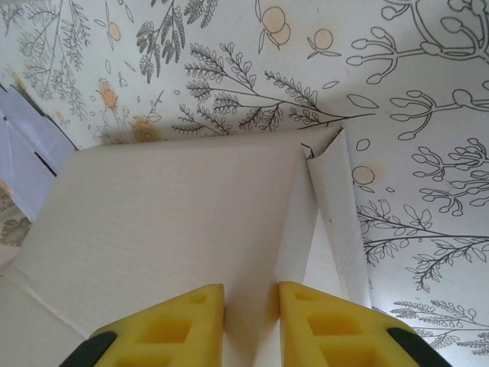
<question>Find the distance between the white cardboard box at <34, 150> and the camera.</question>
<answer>310 millimeters</answer>
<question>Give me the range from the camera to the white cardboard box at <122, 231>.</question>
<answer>145 millimeters</answer>
